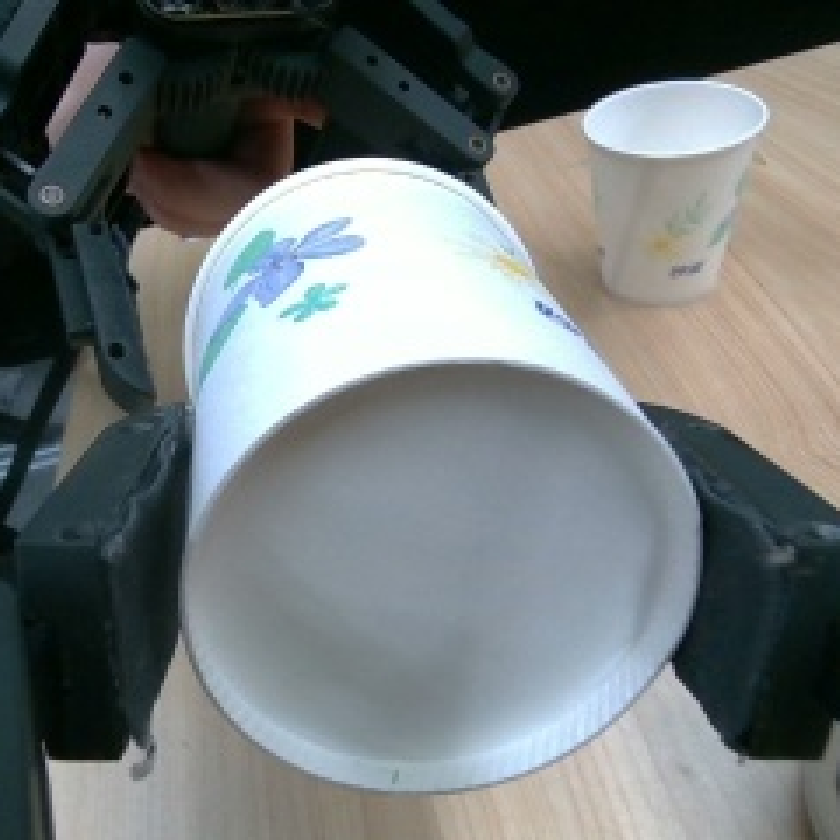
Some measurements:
**Looking at this photo, what's the depth of the paper cup at (428,526)?
1. 8 centimeters 2. 34 centimeters 3. 16 centimeters 4. 4 centimeters**
1. 8 centimeters

**In the real world, how long is the single cup at (670,183)?
1. 10 centimeters 2. 41 centimeters 3. 5 centimeters 4. 20 centimeters**
1. 10 centimeters

